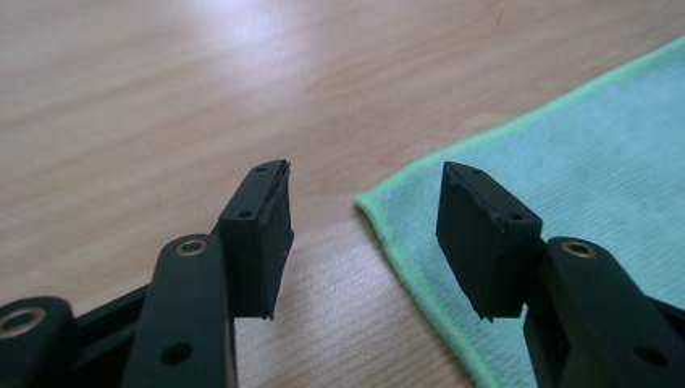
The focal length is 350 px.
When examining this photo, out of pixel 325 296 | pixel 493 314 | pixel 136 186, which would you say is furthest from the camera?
pixel 136 186

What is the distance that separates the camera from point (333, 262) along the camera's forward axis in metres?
0.129

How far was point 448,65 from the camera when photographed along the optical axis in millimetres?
186

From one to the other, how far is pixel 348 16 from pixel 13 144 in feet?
0.578

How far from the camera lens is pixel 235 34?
19.4 centimetres

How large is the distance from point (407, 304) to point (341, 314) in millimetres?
23

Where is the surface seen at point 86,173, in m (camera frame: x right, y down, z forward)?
(-0.107, -0.009, 0.145)

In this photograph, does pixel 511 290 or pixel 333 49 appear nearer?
pixel 511 290

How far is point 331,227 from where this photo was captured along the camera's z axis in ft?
0.448

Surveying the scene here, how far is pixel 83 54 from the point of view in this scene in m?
0.182

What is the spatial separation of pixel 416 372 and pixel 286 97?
13.0 cm

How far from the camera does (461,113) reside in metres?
0.169

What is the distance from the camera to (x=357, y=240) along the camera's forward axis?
13.4cm

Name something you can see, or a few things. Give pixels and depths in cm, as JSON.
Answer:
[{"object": "cloth", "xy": [582, 162], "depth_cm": 15.6}]

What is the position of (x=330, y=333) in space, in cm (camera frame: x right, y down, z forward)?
(-0.4, 4.7, 11.7)

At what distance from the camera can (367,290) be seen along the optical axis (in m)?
0.125

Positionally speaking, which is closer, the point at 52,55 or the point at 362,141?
the point at 362,141

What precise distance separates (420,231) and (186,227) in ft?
0.296
